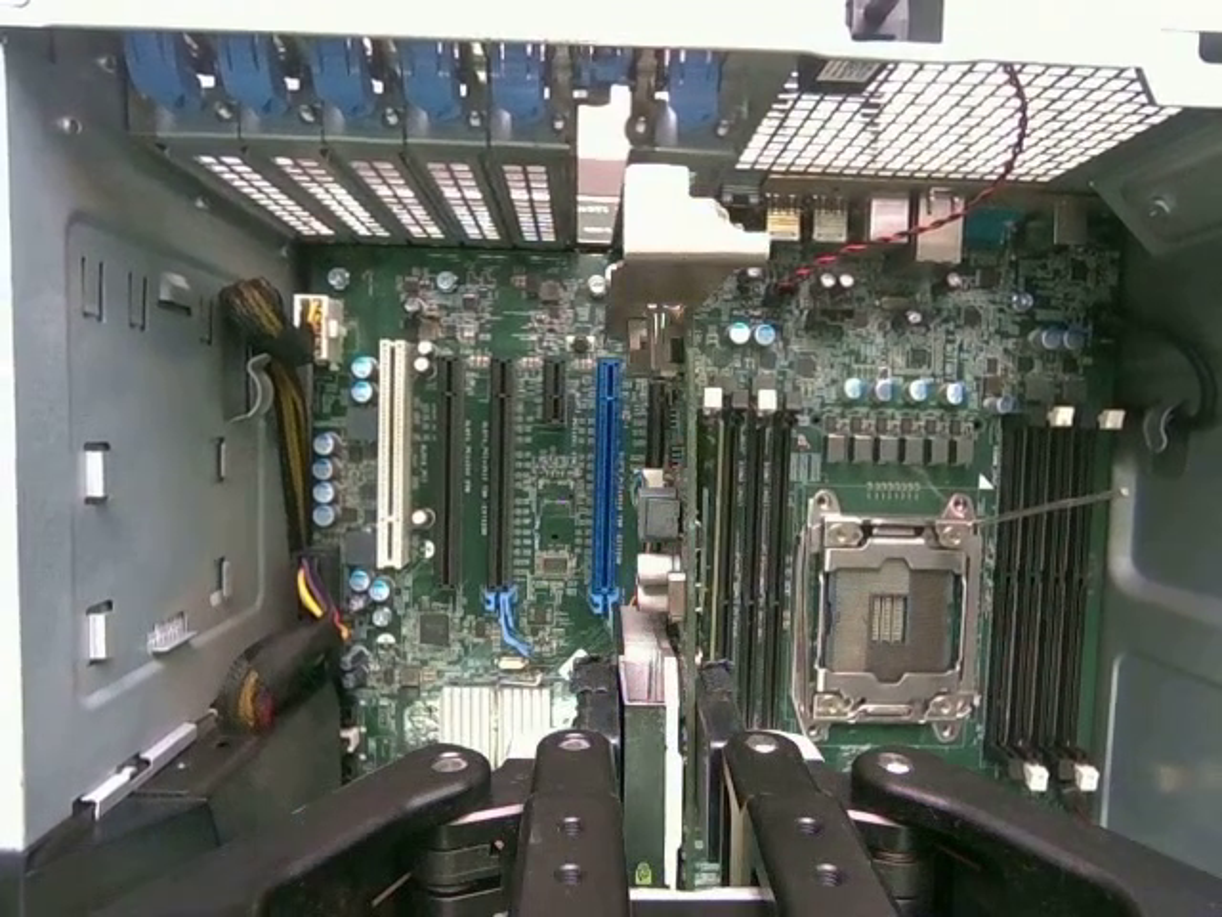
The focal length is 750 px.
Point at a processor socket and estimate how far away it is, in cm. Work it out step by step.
Location: (884, 583)
Opposite edges: (883, 723), (889, 516)
Apparent span = sqrt((889 - 883)^2 + (723 - 516)^2) = 207 px
True span: about 8.4 cm
Distance from the camera = focal length * true span / apparent span = 750 * 8.4 / 207 = 30.4 cm
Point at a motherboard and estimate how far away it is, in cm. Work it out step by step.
Location: (842, 505)
Opposite edges: (341, 573), (1102, 533)
Apparent span = sqrt((1102 - 341)^2 + (573 - 533)^2) = 762 px
True span: about 30.8 cm
Distance from the camera = focal length * true span / apparent span = 750 * 30.8 / 762 = 30.3 cm
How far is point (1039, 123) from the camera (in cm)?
21.1
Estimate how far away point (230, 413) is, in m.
0.24
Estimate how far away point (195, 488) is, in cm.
22.2
